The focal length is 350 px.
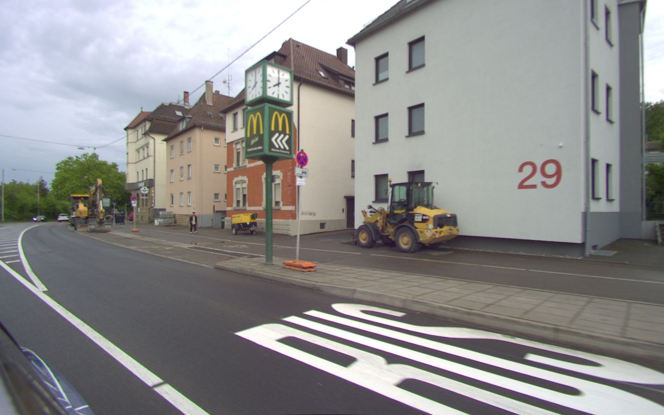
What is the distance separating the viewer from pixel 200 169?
3475 centimetres

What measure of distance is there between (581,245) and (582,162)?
8.17 ft

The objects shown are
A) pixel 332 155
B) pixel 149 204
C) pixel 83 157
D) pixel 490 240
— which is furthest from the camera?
pixel 83 157

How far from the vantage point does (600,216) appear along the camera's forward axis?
11467 millimetres

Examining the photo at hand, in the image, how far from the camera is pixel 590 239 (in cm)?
1038

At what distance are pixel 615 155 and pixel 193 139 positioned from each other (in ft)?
109

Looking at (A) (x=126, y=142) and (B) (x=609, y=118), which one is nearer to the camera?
(B) (x=609, y=118)

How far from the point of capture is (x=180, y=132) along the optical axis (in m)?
37.1

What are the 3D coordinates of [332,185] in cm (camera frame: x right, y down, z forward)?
(38, -139, 2377)

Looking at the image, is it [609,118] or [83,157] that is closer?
[609,118]

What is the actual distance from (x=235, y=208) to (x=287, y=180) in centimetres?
768

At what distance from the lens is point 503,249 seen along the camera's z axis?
12.5 m

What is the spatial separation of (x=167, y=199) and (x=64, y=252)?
2941 cm

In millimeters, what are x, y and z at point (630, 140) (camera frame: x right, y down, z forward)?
(11761, -2494, 13371)

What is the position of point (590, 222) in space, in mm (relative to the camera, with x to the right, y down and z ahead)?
(7911, 474, 10361)

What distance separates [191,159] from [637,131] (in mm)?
34160

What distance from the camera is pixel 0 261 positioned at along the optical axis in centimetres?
1093

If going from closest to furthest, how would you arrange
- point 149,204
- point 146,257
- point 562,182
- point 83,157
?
point 562,182, point 146,257, point 149,204, point 83,157

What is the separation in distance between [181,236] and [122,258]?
11684 millimetres

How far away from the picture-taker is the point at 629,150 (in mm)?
13351

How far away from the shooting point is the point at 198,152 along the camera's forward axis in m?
34.7

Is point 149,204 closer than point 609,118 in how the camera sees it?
No

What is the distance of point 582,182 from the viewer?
33.9 feet
